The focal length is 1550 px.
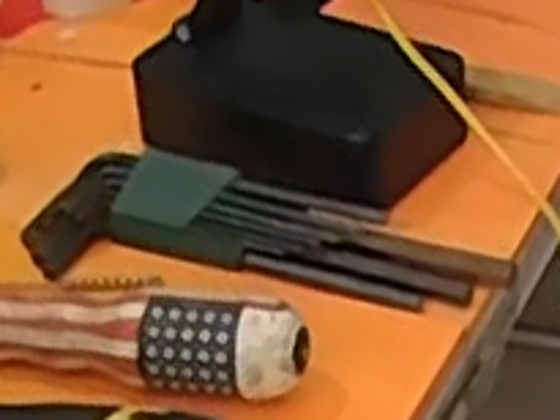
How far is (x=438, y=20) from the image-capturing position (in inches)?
28.33

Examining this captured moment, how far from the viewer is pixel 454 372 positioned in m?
0.546

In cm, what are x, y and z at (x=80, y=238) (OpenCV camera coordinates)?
(-7.4, 1.1, 59.3)

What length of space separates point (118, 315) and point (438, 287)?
0.398 ft

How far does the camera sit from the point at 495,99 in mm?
652

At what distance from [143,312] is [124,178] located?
0.115 m

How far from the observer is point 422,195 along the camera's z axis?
23.18 inches

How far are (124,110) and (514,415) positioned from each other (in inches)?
24.66

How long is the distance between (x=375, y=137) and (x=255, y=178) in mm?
55

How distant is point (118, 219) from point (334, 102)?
0.303 feet

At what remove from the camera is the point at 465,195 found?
59.0 centimetres

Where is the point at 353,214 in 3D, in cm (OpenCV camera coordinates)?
(2.7, 0.2, 57.7)

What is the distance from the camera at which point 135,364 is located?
19.99 inches

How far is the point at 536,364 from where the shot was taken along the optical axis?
1.256 m

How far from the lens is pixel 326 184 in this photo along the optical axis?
597 mm

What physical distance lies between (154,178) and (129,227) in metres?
0.025

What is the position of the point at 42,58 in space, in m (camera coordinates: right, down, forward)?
(-0.107, -0.068, 0.727)

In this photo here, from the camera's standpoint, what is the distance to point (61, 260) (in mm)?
592
